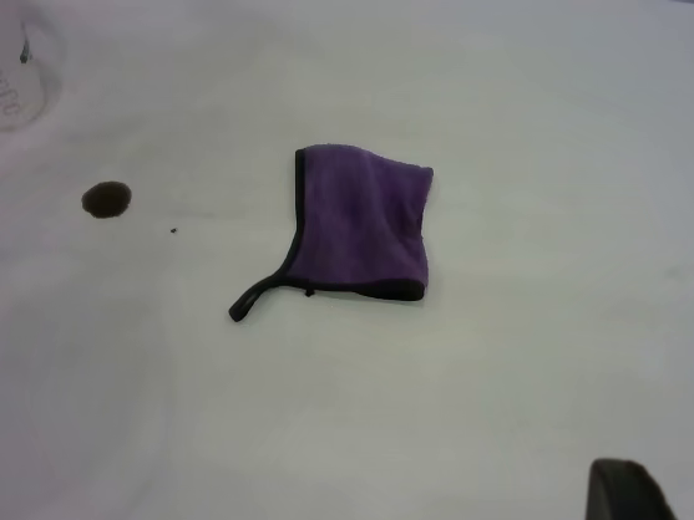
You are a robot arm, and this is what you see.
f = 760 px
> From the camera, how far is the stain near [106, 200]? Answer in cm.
Approx. 58.5 cm.
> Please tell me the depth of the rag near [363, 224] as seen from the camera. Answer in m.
Approx. 0.569 m.
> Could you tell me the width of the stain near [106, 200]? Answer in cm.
Approx. 3.7 cm.
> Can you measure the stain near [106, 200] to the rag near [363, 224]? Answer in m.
Approx. 0.199 m.
